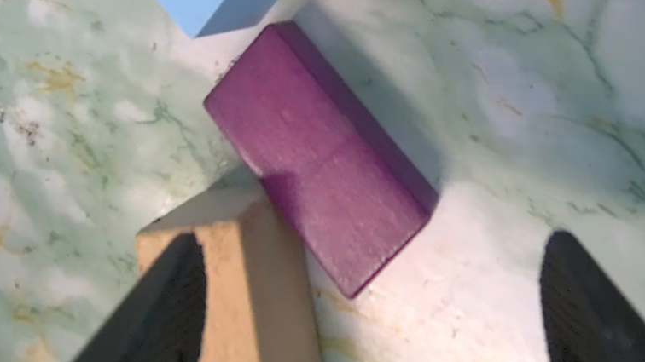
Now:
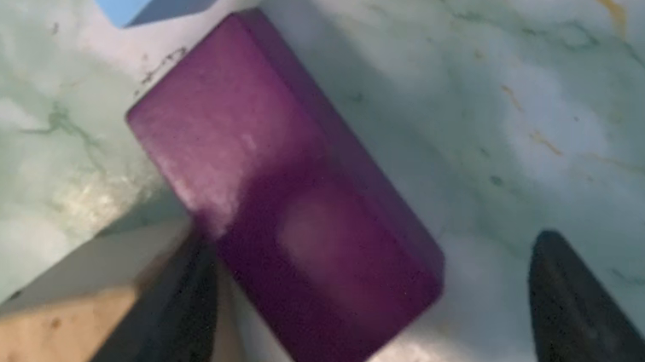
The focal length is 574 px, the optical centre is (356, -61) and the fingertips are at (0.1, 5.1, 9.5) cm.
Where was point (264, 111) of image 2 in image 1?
[296, 93]
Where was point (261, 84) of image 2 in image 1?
[292, 74]
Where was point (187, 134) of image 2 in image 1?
[244, 112]
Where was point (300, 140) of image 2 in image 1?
[323, 113]
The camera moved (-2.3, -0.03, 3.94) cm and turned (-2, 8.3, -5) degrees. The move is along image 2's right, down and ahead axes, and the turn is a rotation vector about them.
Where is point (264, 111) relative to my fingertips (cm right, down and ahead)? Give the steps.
Match in image 1: (296, 93)
Lens distortion: small
With the camera's turn undone = (296, 93) rotated by (2, -8.3, 5) degrees = (198, 66)
Shift in x = 198 - 264 = -66 px
Pixels from centre = 198 - 356 = -158 px
Depth = (focal length * move right - pixels from centre * move ahead) / shift = (574 * (-2.3) - (-158) * 3.94) / (-66) = (-1320.2 - (-622.52)) / (-66) = -697.68 / (-66) = 10.6 cm
Right of the camera ~ -1.7 cm
Down from the camera ~ 3.0 cm
Offset = (right, down, depth) - fingertips = (-1.7, 3.0, 10.6) - (0.1, 5.1, 9.5) = (-1.8, -2.1, 1.1) cm
Between the fingers? no
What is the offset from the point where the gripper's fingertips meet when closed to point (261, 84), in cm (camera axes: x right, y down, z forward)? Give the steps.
Match in image 1: (292, 74)
Lens distortion: small
With the camera's turn undone = (292, 74) rotated by (2, -8.3, 5) degrees = (196, 47)
Shift in x = 196 - 261 = -65 px
Pixels from centre = 196 - 356 = -160 px
Depth = (focal length * move right - pixels from centre * move ahead) / shift = (574 * (-2.3) - (-160) * 3.94) / (-65) = (-1320.2 - (-630.4)) / (-65) = -689.8 / (-65) = 10.6 cm
Right of the camera ~ -1.8 cm
Down from the camera ~ 2.5 cm
Offset = (right, down, depth) - fingertips = (-1.8, 2.5, 10.6) - (0.1, 5.1, 9.5) = (-1.9, -2.6, 1.1) cm
Between the fingers? no
